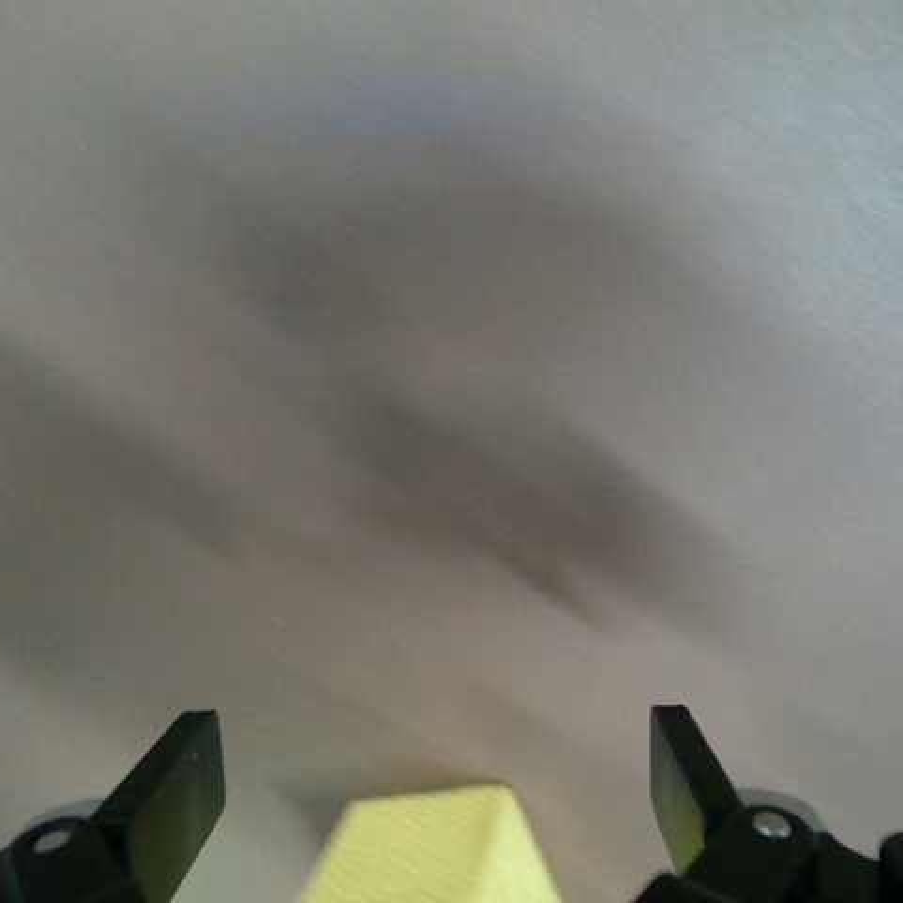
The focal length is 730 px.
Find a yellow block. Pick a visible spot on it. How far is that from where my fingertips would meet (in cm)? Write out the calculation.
Where the fingertips would meet: pixel (438, 719), depth ~ 16.4 cm
Yellow block: pixel (450, 845), depth ~ 21.0 cm
Forward = object depth - fingertip depth = 21.0 - 16.4 = 4.6 cm
Right of the fingertips ~ 0.0 cm
Down from the fingertips ~ 5.4 cm
Straight-line distance = sqrt(forward**2 + right**2 + down**2) = sqrt(4.6**2 + 0.0**2 + 5.4**2) = 7.1 cm
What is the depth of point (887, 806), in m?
0.199
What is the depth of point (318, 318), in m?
0.192
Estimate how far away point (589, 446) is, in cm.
18.6
